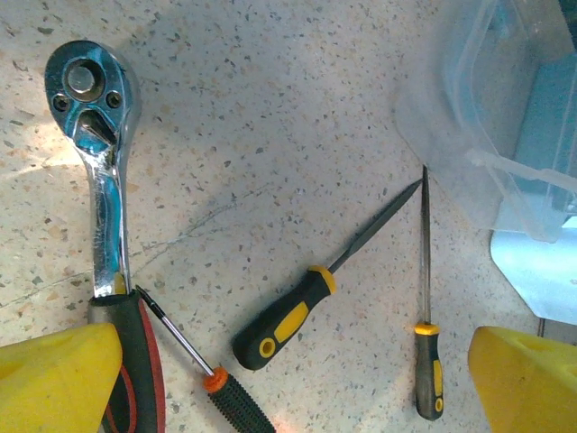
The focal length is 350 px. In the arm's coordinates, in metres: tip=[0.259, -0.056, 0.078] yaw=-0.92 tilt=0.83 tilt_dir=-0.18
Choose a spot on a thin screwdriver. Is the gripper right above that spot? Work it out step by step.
Thin screwdriver: pixel (227, 392)
Going straight down, the gripper lands at: (191, 303)
Error right in the picture ≈ 0.011 m
Error up in the picture ≈ -0.036 m
Picture right, in the arm's axes = (cos(yaw), sin(yaw)) = (cos(-0.92), sin(-0.92)) = (0.606, -0.796)
Picture up, in the arm's axes = (-sin(yaw), cos(yaw)) = (0.796, 0.606)
Move = error right × picture right + error up × picture up = 0.011 × (0.606, -0.796) + (-0.036) × (0.796, 0.606) = (-0.022, -0.031) m
Target = tip + move = (0.259, -0.056) + (-0.022, -0.031) = (0.237, -0.087) m
Length of the move = √((-0.022)² + (-0.031)²) = 0.038 m
Lined up (within 0.02 m)? 0.038 ≥ 0.02, so no
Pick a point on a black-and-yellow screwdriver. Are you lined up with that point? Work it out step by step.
Black-and-yellow screwdriver: pixel (259, 342)
Going straight down, the gripper lands at: (191, 303)
Error right in the picture ≈ 0.024 m
Error up in the picture ≈ -0.017 m
Picture right, in the arm's axes = (cos(yaw), sin(yaw)) = (cos(-0.92), sin(-0.92)) = (0.606, -0.796)
Picture up, in the arm's axes = (-sin(yaw), cos(yaw)) = (0.796, 0.606)
Move = error right × picture right + error up × picture up = 0.024 × (0.606, -0.796) + (-0.017) × (0.796, 0.606) = (0.001, -0.029) m
Target = tip + move = (0.259, -0.056) + (0.001, -0.029) = (0.260, -0.085) m
Length of the move = √(0.001² + (-0.029)²) = 0.029 m
Lined up (within 0.02 m)? 0.029 ≥ 0.02, so no
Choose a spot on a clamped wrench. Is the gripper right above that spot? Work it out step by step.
Clamped wrench: pixel (91, 85)
Going straight down, the gripper lands at: (191, 303)
Error right in the picture ≈ -0.043 m
Error up in the picture ≈ 0.076 m
Picture right, in the arm's axes = (cos(yaw), sin(yaw)) = (cos(-0.92), sin(-0.92)) = (0.606, -0.796)
Picture up, in the arm's axes = (-sin(yaw), cos(yaw)) = (0.796, 0.606)
Move = error right × picture right + error up × picture up = -0.043 × (0.606, -0.796) + 0.076 × (0.796, 0.606) = (0.034, 0.080) m
Target = tip + move = (0.259, -0.056) + (0.034, 0.080) = (0.293, 0.024) m
Length of the move = √(0.034² + 0.080²) = 0.087 m
Lined up (within 0.02 m)? 0.087 ≥ 0.02, so no
